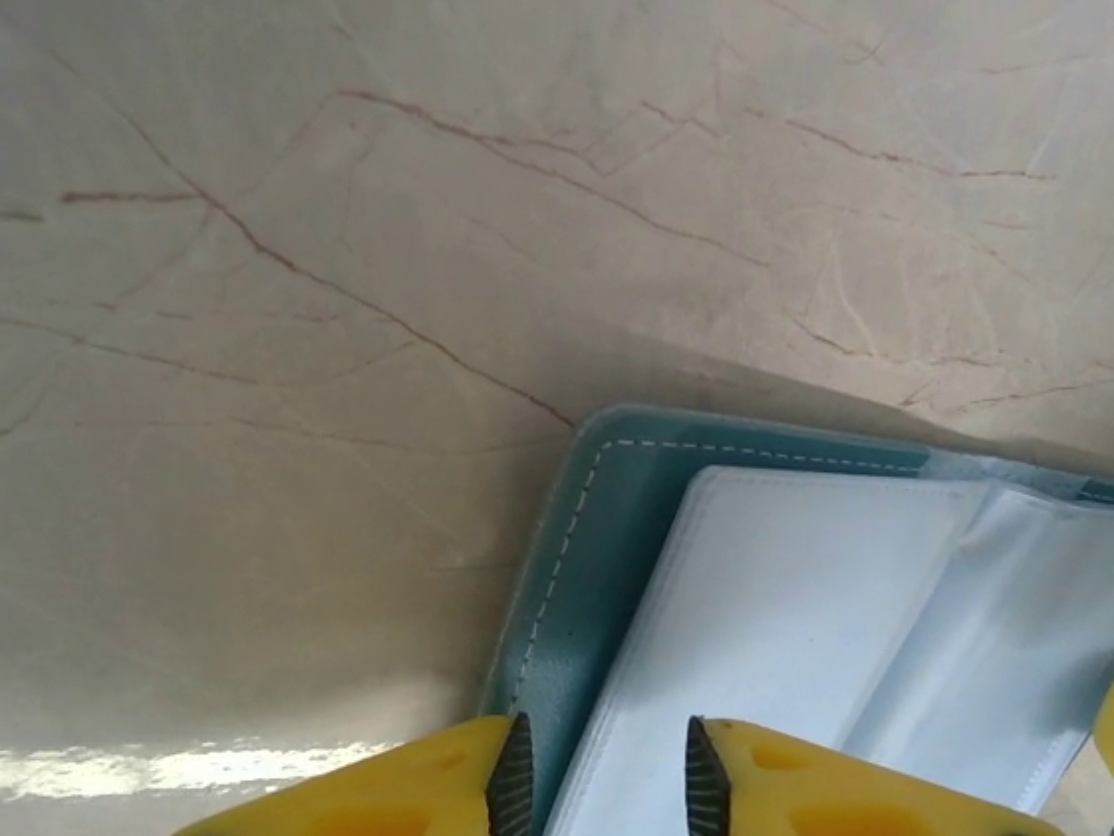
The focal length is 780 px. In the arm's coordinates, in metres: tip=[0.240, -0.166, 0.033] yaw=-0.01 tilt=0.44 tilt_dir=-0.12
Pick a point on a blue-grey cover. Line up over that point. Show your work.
Blue-grey cover: at (572, 580)
Where the gripper would land: (582, 711)
Offset right in the image: about 0.000 m
Offset up in the image: about 0.019 m
Image right, in the arm's axes = (cos(yaw), sin(yaw)) = (cos(-0.01), sin(-0.01)) = (1.000, -0.010)
Image up, in the arm's axes = (-sin(yaw), cos(yaw)) = (0.010, 1.000)
Move = offset right * image right + offset up * image up = 0.000 * (1.000, -0.010) + 0.019 * (0.010, 1.000) = (0.000, 0.019) m
Goal = tip + move = (0.240, -0.166) + (0.000, 0.019) = (0.240, -0.147) m
Distance to move = sqrt(0.000^2 + 0.019^2) = 0.019 m
Lined up to begin with (within 0.02 m)? 0.019 < 0.02, so yes
